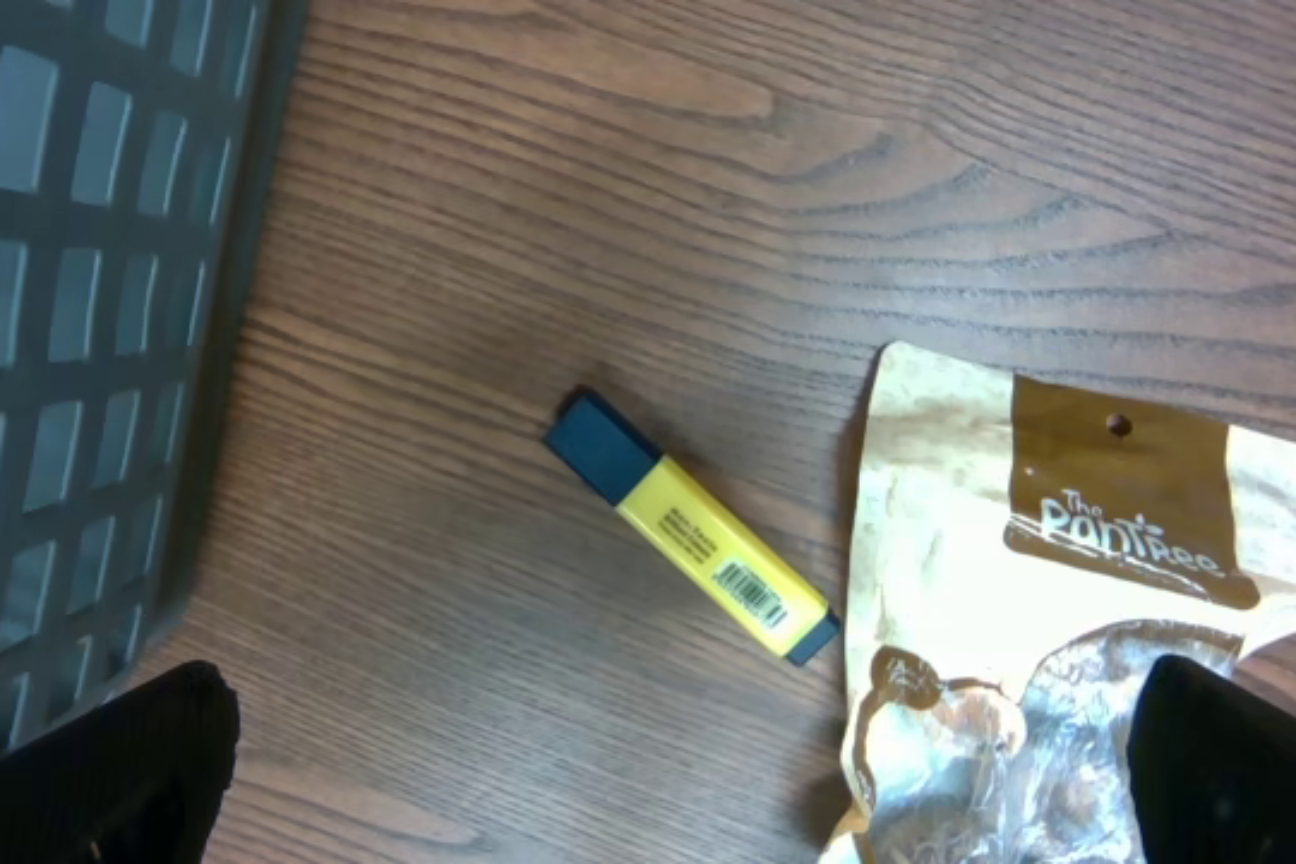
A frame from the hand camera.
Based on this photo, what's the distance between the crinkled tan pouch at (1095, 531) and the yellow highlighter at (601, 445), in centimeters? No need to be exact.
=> 15 cm.
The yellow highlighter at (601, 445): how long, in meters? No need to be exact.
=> 0.12 m.
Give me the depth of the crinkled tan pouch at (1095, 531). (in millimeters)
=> 225 mm.
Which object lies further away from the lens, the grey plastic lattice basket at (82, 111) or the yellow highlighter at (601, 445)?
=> The yellow highlighter.
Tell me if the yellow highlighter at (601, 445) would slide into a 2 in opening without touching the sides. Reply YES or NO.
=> YES.
